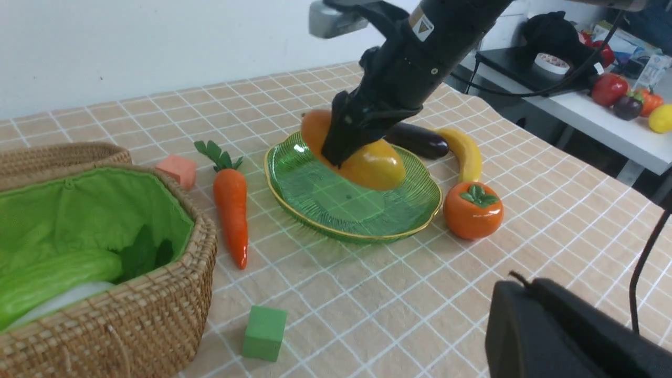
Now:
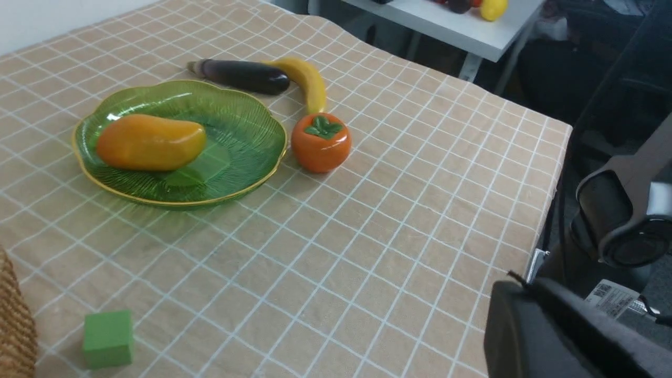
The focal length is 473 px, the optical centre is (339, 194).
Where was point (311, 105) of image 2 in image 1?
[466, 174]
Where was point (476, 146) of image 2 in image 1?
[632, 254]
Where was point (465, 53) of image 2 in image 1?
[625, 159]
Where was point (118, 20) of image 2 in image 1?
[309, 72]
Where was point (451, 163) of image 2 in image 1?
[604, 264]
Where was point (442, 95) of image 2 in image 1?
[600, 194]
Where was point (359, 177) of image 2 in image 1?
[504, 253]
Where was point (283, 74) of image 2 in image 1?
[444, 142]
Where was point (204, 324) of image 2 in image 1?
[342, 348]
